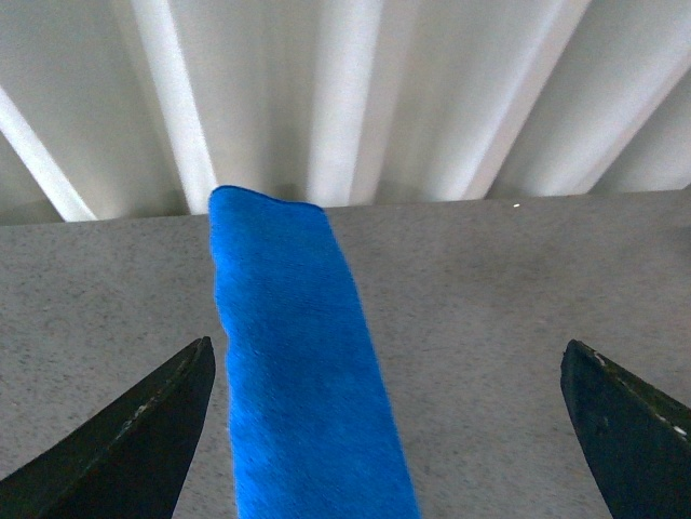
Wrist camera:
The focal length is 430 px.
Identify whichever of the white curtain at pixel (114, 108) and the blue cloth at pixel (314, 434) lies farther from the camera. The white curtain
